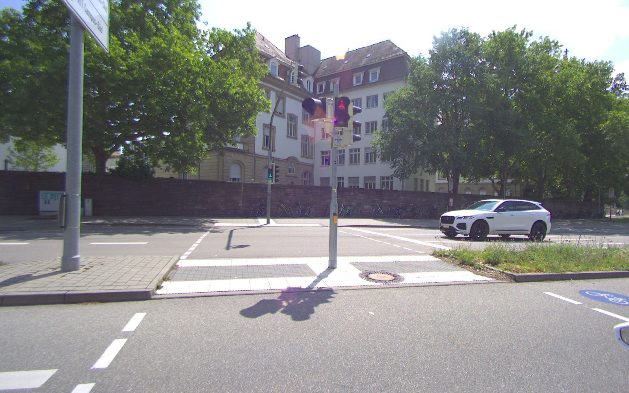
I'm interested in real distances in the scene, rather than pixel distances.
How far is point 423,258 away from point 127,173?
18.2 m

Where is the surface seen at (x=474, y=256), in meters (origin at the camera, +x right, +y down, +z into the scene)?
(3.34, 1.18, 6.84)

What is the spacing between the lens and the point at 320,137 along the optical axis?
146 feet

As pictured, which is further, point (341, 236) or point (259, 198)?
point (259, 198)

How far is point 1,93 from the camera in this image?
1409cm

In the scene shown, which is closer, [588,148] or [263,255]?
[263,255]

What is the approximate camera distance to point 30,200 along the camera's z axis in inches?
698

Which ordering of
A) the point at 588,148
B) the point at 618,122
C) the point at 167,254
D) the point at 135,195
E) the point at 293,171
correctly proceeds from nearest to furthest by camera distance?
the point at 167,254
the point at 135,195
the point at 618,122
the point at 588,148
the point at 293,171

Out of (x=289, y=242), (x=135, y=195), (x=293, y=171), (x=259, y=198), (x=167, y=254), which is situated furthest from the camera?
(x=293, y=171)

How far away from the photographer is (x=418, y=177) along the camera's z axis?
41.7 m

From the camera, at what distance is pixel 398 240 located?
10.7 metres

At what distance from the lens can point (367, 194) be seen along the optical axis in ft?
85.0

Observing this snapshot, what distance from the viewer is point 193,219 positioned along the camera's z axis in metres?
18.6

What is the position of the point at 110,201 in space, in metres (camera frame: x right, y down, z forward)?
(-12.26, 0.15, 19.12)

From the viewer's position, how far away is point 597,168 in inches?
1355

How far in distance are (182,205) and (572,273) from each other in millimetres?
19753

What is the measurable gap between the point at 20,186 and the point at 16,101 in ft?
23.5

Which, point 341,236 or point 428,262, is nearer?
point 428,262

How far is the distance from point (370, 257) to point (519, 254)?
330 centimetres

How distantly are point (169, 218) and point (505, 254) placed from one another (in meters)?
17.0

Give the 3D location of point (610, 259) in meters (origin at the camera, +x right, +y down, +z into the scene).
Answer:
(6.46, 1.28, 7.09)

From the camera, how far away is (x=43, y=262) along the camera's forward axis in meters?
5.53

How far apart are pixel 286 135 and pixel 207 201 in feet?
72.6
